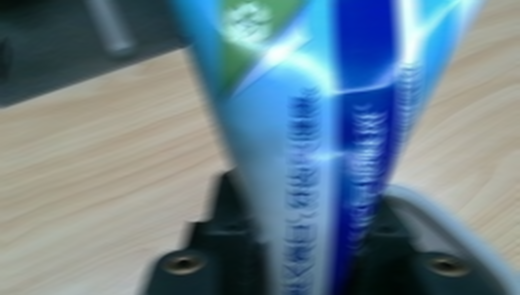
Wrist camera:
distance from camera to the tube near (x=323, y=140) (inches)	2.9
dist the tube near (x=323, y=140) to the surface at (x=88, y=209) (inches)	9.7
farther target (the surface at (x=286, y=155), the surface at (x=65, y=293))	surface at (x=65, y=293)
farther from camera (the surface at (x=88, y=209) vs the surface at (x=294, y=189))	surface at (x=88, y=209)
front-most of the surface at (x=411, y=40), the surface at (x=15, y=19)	surface at (x=411, y=40)
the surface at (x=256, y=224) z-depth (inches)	3.2
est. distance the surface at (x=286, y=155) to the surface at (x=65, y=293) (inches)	9.0
